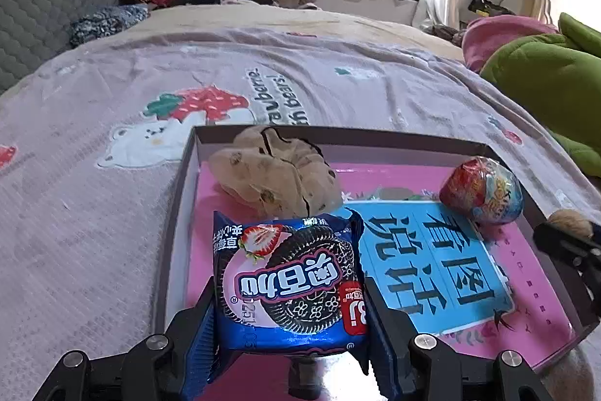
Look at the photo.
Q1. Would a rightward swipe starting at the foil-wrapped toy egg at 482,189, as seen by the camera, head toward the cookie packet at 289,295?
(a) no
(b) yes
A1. (a)

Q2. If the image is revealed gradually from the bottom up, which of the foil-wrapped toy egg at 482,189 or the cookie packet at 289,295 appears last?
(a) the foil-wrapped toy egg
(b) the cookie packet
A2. (a)

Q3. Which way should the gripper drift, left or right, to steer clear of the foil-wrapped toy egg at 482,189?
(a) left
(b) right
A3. (a)

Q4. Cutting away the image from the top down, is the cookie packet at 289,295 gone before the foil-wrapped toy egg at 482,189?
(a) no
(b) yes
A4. (a)

